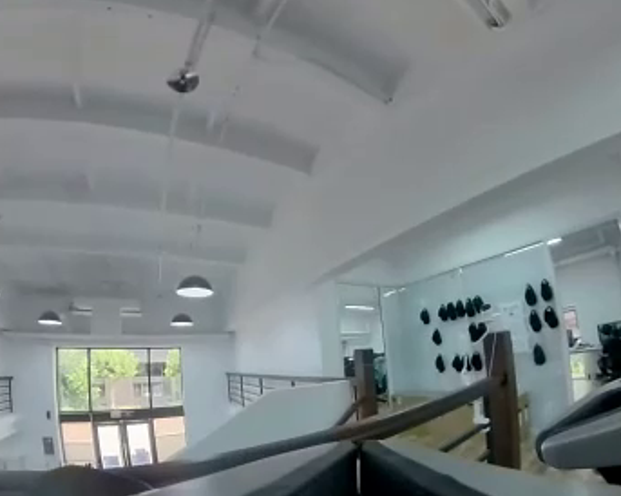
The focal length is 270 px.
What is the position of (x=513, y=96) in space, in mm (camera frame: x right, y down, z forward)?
(1262, -1072, 1462)

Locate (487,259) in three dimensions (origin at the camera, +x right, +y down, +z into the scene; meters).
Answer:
(2.329, 0.074, 3.184)

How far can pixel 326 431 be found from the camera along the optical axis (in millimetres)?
668

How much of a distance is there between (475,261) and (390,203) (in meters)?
1.912

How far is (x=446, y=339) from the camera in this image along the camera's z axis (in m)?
3.485

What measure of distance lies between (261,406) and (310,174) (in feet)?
9.381

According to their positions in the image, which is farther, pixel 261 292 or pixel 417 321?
pixel 261 292

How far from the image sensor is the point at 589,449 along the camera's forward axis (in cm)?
7.7

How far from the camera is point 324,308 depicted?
3.545 metres

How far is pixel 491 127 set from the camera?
5.219 ft

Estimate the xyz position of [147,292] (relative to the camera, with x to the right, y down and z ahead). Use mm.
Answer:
(-3498, 816, 5515)

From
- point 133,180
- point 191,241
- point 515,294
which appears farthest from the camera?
point 191,241

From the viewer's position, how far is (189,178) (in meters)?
3.790

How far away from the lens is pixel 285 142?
3394 mm

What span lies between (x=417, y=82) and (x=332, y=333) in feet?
9.749

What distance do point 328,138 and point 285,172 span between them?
2.712 ft

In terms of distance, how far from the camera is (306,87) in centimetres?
263.5

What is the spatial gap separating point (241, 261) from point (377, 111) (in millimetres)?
4041

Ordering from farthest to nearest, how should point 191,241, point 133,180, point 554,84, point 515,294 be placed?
point 191,241 > point 133,180 > point 515,294 > point 554,84

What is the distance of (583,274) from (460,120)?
220.66 inches

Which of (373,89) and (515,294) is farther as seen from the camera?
(515,294)

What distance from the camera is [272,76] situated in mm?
2506
